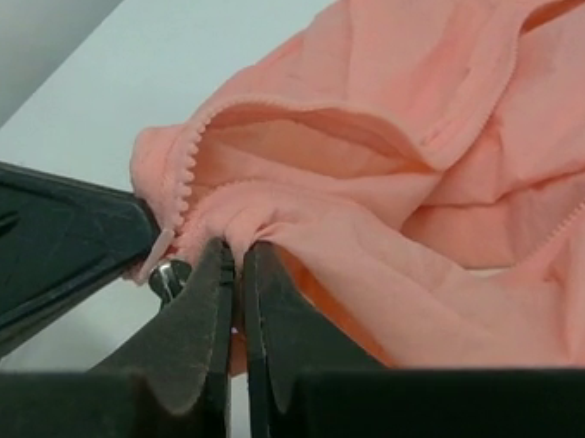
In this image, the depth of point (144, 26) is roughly 663 mm.
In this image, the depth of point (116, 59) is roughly 645 mm.
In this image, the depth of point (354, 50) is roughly 449 mm.
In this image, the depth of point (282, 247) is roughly 153 mm.
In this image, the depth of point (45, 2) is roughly 733 mm.
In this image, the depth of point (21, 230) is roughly 165 mm.
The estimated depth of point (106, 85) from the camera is 628 mm.
